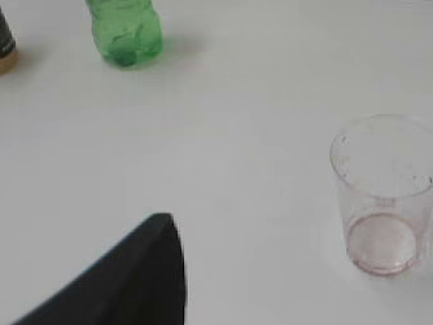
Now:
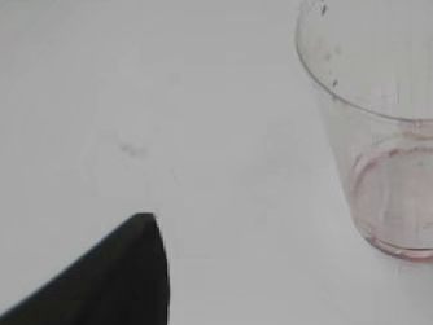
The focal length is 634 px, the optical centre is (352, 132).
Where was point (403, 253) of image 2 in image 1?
[372, 270]
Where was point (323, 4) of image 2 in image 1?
[344, 136]
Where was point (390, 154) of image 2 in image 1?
[370, 216]
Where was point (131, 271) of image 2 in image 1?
on the gripper
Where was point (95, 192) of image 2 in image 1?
[202, 223]
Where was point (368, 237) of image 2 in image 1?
[354, 260]
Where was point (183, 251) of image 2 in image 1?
[252, 260]
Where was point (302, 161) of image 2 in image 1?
[320, 216]
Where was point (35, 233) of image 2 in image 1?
hidden
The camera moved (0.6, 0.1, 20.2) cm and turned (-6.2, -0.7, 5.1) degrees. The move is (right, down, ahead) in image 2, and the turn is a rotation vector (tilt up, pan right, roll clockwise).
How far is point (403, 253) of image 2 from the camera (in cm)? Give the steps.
In image 1: (372, 270)
Lens distortion: small
Corrected for the turn = (372, 270) rotated by (6.2, 0.7, -5.1) degrees = (388, 197)
Disparity in y = 197 - 253 = -56 px
Pixels from centre = 197 - 132 = 65 px
Depth = (focal length * move down - pixels from centre * move ahead) / disparity = (634 * 0.1 - 65 * 20.2) / (-56) = (63.4 - 1313) / (-56) = -1249.6 / (-56) = 22.3 cm
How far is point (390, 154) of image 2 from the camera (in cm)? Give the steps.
In image 1: (370, 216)
Lens distortion: small
Corrected for the turn = (370, 216) rotated by (6.2, 0.7, -5.1) degrees = (382, 145)
Disparity in y = 145 - 154 = -9 px, too small to triangulate
Estimated depth: about 17.7 cm
